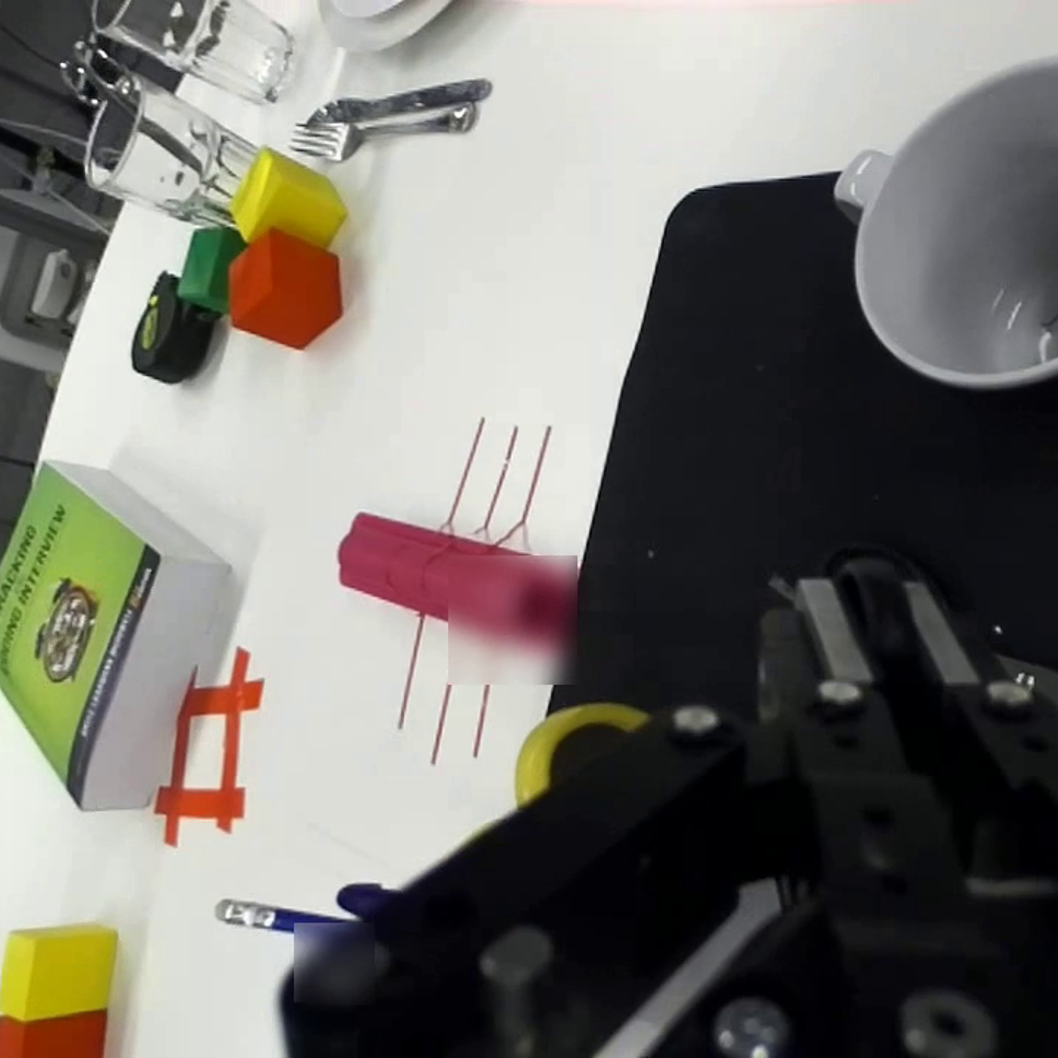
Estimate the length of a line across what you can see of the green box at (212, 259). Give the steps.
True size: about 5.5 cm
Endpoints: (200, 306), (221, 227)
Size in pixels = sqrt((221 - 200)^2 + (306 - 227)^2) = 82 px
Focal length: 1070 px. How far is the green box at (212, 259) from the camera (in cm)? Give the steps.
Depth = focal length * true size / size in pixels = 1070 * 5.5 / 82 = 71.8 cm
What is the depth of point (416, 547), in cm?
53.9
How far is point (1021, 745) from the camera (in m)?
0.123
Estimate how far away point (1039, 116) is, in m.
0.289
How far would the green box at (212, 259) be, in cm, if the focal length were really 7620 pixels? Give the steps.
Depth = focal length * true size / size in pixels = 7620 * 5.5 / 82 = 511.1 cm
